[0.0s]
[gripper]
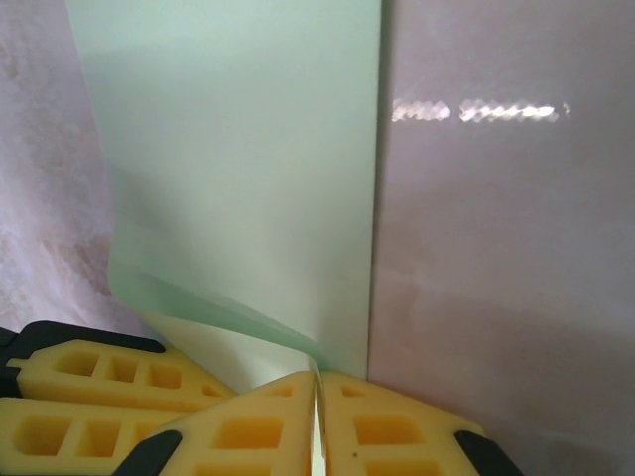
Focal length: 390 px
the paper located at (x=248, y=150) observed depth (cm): 8.1
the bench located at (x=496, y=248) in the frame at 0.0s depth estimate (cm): 5.8
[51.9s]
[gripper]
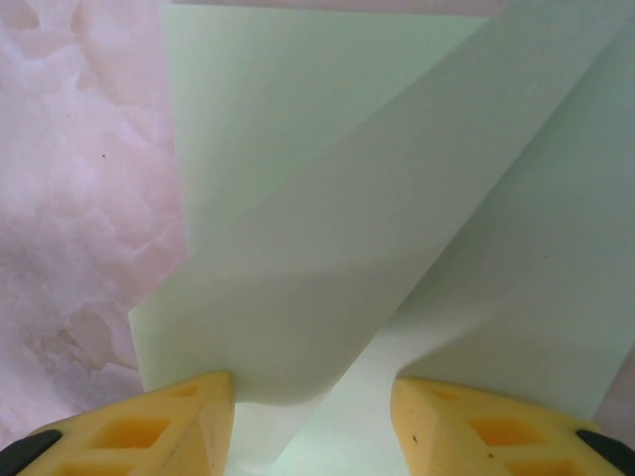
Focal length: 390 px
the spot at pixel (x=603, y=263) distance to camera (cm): 6.0
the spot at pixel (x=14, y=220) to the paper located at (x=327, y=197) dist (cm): 12.3
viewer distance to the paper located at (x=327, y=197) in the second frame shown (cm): 7.7
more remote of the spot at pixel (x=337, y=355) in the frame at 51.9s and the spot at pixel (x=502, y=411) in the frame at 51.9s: spot at pixel (x=337, y=355) in the frame at 51.9s
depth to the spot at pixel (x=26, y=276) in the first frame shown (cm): 20.9
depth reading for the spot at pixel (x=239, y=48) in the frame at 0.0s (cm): 7.3
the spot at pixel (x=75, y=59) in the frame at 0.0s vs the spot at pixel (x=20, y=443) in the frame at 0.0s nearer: spot at pixel (x=20, y=443) in the frame at 0.0s
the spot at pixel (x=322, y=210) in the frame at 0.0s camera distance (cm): 7.4
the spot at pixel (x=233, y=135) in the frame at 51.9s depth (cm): 8.1
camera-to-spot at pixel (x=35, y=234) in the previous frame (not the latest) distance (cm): 17.8
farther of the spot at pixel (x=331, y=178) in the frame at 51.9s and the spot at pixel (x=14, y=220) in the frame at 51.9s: spot at pixel (x=14, y=220) in the frame at 51.9s
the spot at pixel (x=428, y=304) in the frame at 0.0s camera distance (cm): 6.8
